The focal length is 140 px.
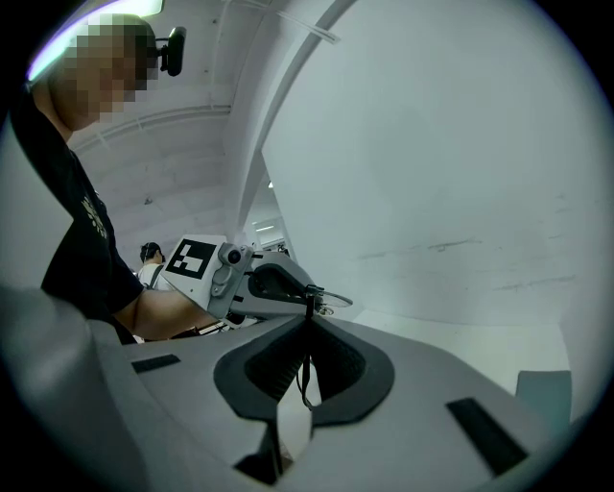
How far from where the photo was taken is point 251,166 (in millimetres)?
1416

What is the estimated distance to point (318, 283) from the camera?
3.410 feet

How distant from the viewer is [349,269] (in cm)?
73.8

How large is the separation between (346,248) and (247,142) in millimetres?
1557

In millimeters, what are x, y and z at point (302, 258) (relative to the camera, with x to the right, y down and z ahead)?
(-51, 116, 1129)

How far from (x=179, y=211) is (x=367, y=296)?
5.73 meters

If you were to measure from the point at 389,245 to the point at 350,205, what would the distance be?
23.9cm

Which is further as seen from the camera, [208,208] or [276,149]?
[208,208]

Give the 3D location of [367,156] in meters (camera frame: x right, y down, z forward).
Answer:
(0.220, -0.326, 0.471)

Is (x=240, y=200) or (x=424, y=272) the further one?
(x=240, y=200)

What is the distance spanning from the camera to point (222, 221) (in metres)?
5.58

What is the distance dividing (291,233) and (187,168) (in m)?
3.40

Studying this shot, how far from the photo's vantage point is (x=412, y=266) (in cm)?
45.6

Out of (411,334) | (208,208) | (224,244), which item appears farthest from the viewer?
(208,208)

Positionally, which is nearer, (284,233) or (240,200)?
(240,200)

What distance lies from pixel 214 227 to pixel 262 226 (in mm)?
2588

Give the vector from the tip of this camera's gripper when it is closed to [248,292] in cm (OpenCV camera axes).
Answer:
(-6.9, 0.9, 6.2)

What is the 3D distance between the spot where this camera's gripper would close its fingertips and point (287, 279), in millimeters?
100

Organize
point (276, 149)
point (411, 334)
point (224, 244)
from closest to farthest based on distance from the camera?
1. point (224, 244)
2. point (411, 334)
3. point (276, 149)

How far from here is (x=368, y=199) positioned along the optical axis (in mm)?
532

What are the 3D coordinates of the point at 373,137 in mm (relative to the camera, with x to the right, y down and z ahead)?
(231, -378, 426)

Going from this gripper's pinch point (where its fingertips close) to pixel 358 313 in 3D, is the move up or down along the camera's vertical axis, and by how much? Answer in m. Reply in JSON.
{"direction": "down", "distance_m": 0.355}

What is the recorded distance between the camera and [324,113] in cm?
54.2

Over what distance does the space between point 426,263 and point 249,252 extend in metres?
0.53

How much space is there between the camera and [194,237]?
0.596ft

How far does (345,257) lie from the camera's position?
73.1 cm

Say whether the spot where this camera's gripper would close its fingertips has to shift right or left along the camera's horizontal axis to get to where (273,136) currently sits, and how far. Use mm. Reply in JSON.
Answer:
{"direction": "left", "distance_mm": 266}
